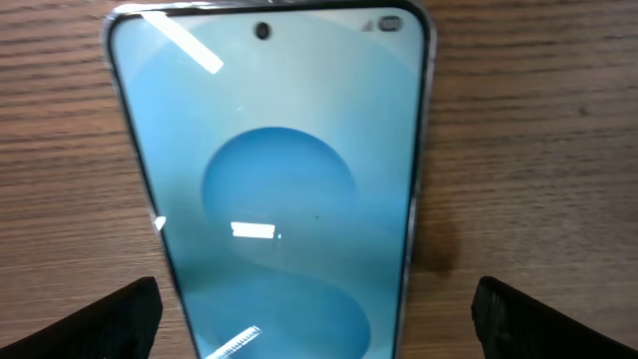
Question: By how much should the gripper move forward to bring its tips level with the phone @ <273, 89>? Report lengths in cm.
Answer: 1.0 cm.

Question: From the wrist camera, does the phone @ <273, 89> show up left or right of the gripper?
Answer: Left.

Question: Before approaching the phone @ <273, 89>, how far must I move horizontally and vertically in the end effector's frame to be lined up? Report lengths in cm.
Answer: Left: 1.0 cm, up: 5.7 cm.

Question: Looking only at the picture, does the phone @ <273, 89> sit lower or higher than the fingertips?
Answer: Higher.

